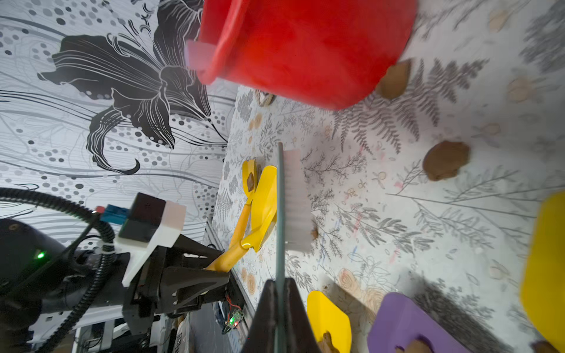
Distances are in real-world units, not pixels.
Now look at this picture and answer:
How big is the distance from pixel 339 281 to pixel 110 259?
0.252m

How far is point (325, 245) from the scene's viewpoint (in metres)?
0.270

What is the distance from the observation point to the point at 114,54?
0.547m

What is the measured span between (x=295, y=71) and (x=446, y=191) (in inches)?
6.53

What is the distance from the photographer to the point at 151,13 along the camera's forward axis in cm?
56.8

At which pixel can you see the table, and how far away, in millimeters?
(377,182), 220 millimeters

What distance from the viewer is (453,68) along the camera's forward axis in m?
0.175

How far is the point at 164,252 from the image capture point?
0.232m

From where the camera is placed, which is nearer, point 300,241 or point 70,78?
point 300,241

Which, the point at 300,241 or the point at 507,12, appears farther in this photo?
the point at 507,12

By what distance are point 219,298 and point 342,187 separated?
1.375ft

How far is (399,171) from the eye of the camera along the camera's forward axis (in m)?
0.202

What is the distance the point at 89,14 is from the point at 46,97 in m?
0.227

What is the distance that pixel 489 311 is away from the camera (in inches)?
5.48

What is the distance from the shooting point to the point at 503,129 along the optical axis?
0.476 feet

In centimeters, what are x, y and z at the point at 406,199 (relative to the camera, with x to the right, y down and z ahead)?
(12.4, 2.1, 19.3)

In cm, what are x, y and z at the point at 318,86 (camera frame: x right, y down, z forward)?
(4.2, -9.0, 21.2)

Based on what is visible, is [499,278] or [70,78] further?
[70,78]
